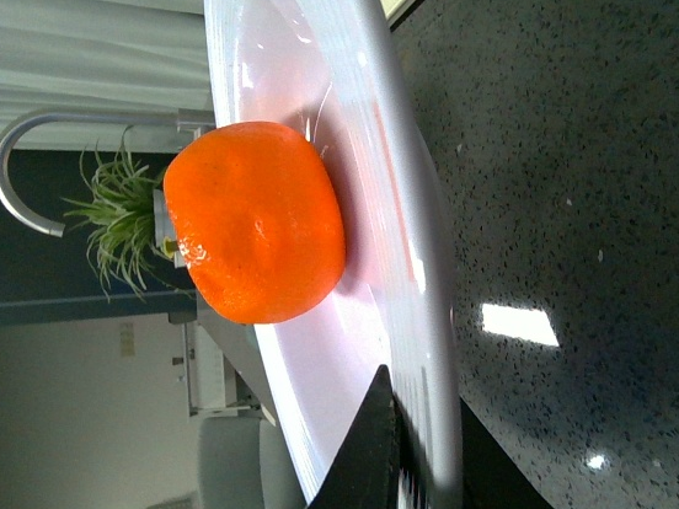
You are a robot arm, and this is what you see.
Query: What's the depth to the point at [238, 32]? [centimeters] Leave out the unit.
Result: 18.0
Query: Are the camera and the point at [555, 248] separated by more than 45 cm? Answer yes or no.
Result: No.
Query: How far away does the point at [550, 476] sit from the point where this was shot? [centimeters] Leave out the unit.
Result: 20.2
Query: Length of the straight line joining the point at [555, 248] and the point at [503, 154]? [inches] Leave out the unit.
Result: 2.1
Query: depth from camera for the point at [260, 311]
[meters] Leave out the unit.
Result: 0.153
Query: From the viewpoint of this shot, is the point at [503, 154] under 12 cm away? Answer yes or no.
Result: No.
